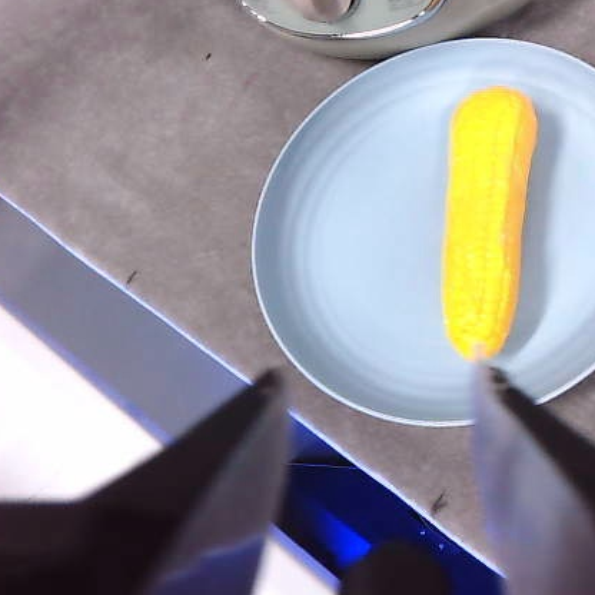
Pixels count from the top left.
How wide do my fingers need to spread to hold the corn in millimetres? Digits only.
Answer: 35
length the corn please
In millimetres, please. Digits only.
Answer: 129
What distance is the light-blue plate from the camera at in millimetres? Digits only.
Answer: 348
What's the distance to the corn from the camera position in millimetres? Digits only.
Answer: 299
